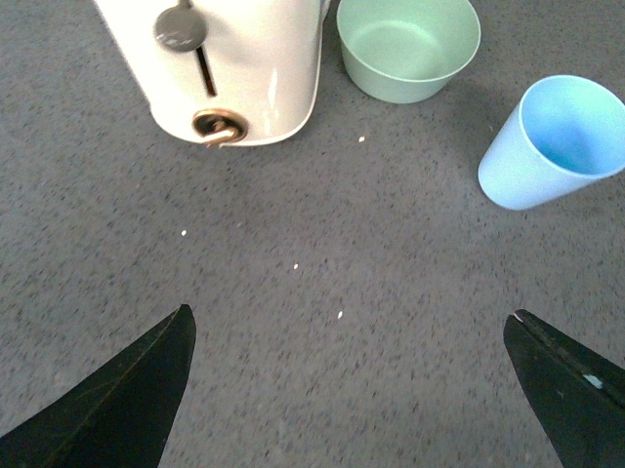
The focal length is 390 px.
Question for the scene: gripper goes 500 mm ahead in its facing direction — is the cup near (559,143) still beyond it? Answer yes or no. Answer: no
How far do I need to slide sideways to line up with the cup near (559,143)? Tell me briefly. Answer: For the cup near (559,143): 185 mm to the right.
